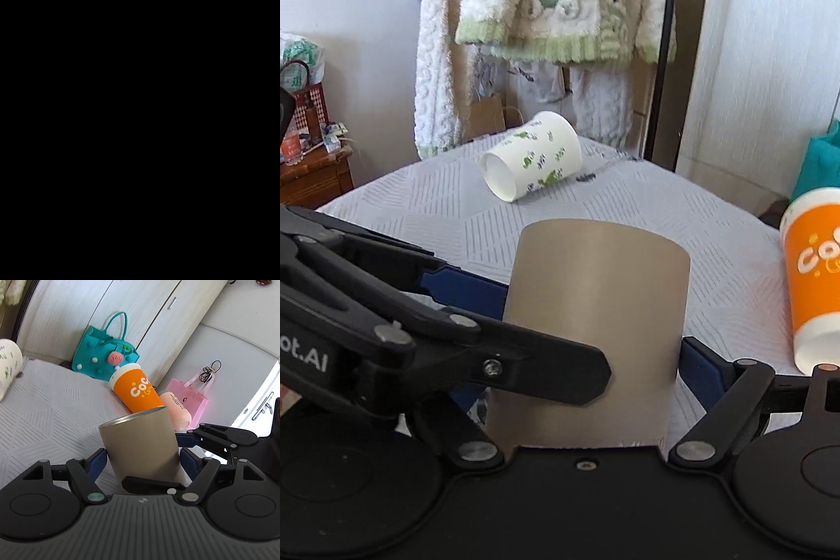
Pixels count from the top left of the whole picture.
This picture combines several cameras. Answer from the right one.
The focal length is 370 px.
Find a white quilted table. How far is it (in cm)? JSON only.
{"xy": [431, 223], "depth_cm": 31.3}
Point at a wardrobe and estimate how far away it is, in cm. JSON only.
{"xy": [803, 39], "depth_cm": 59.2}
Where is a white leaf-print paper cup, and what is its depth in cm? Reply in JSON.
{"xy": [530, 156], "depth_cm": 32.2}
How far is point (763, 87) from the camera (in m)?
0.714
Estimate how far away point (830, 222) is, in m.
0.235
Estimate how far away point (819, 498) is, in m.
0.037
